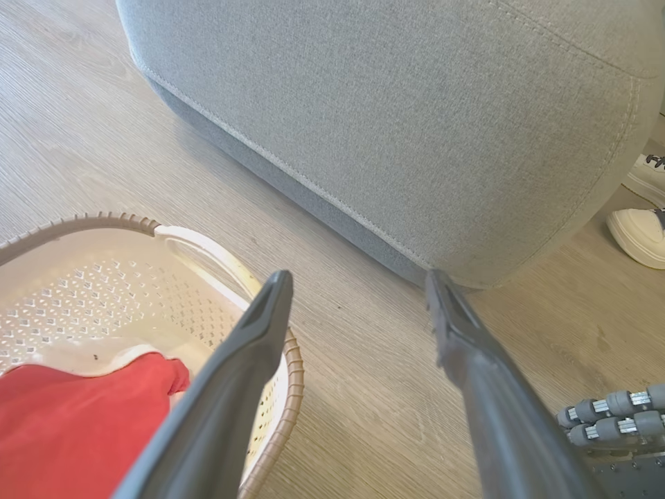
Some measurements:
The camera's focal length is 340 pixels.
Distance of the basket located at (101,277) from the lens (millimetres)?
305
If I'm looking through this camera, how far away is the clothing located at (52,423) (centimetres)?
27.0
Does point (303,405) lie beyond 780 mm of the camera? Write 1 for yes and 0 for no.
0
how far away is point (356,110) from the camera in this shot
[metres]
0.283
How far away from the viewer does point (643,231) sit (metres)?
0.582
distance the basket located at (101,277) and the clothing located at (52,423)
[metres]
0.113
